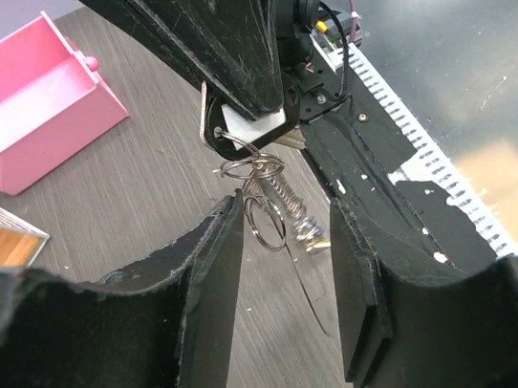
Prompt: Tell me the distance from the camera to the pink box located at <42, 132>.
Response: 40.7 cm

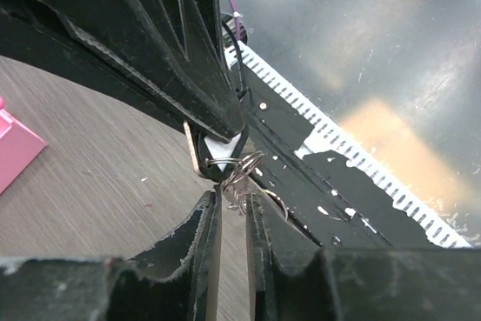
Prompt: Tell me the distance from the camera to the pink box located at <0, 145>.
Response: 39.0 cm

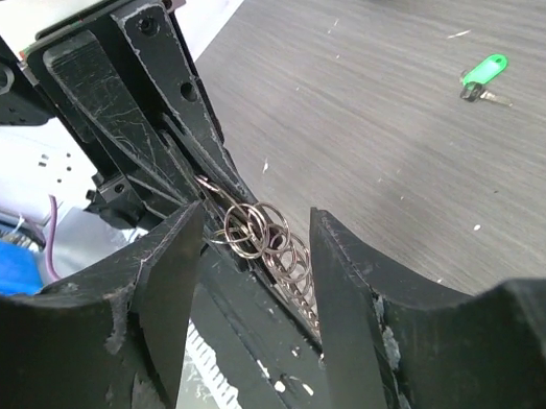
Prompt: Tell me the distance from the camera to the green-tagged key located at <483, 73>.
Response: 44.0 cm

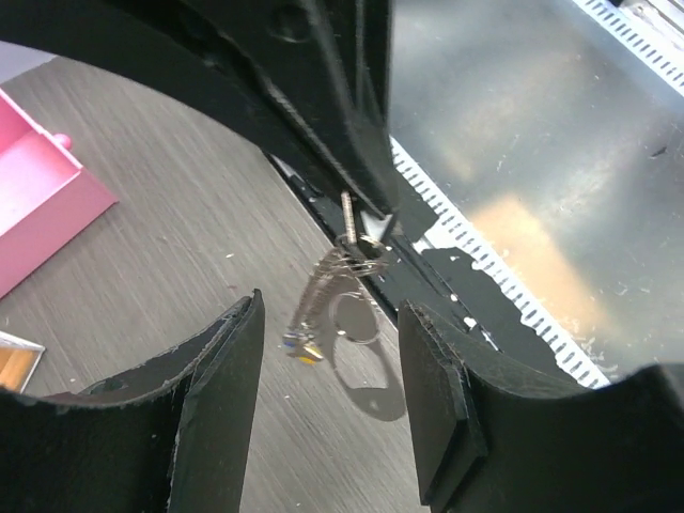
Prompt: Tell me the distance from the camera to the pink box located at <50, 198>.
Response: 38.9 cm

